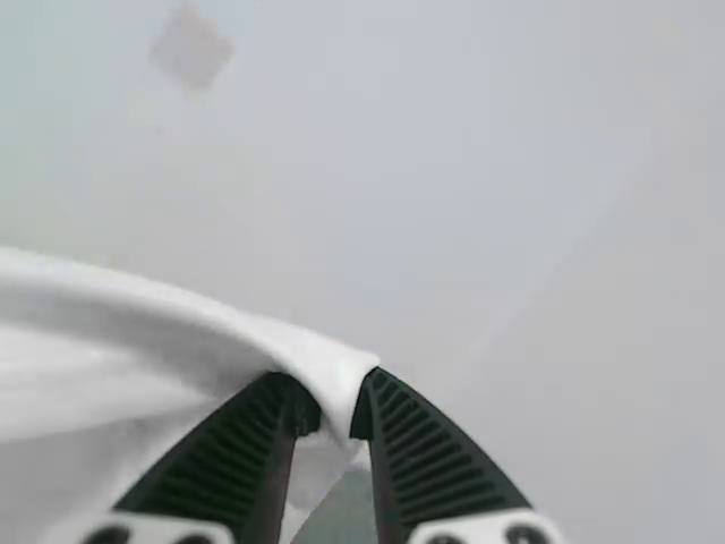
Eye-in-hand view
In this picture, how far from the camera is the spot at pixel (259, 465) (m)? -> 0.093
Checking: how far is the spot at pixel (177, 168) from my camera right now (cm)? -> 50.0
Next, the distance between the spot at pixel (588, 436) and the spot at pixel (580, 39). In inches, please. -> 15.2
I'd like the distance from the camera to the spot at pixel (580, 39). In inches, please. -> 19.0
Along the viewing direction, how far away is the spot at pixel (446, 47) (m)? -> 0.477
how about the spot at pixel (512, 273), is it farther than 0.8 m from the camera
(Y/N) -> N.
